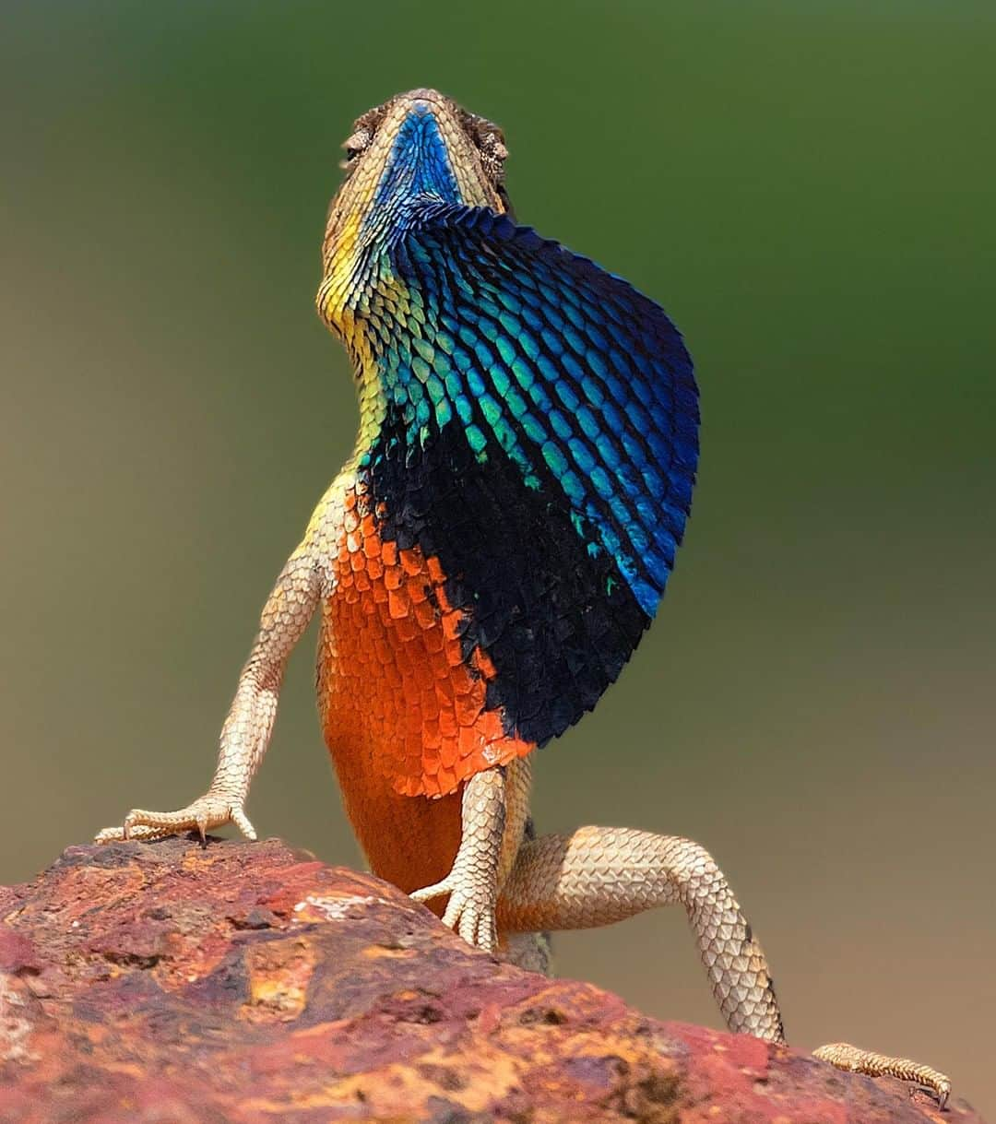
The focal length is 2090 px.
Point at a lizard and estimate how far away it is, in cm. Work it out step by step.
Pixel: (491, 561)
Edge pixels: (427, 88), (545, 970)
Apparent size = √((545 - 427)² + (970 - 88)²) = 890 px
Physical size ≈ 6.5 cm
Depth = focal length · physical size / apparent size = 2090 · 6.5 / 890 = 15.3 cm
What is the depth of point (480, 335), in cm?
15.3
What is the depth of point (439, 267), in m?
0.153
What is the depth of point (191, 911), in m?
0.125
